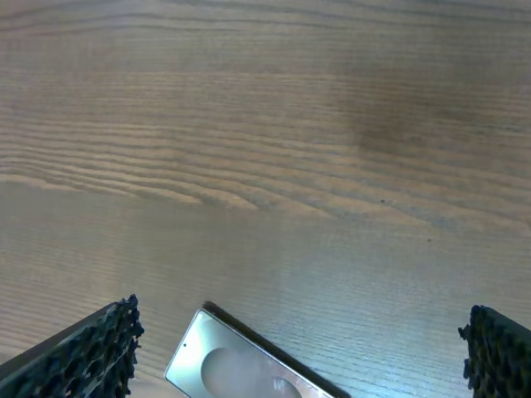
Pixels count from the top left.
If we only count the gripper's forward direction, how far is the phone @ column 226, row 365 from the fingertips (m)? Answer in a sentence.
Measured along the approach axis, the fingertips are short of the phone @ column 226, row 365 by 0.158 m.
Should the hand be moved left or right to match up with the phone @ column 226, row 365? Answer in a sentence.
In this image, the phone @ column 226, row 365 sits on the gripper's left.
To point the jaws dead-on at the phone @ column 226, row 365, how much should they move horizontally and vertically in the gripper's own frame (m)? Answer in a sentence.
The sideways and vertical offset from the gripper's axis to the phone @ column 226, row 365 is 0.076 m left and 0.211 m down.
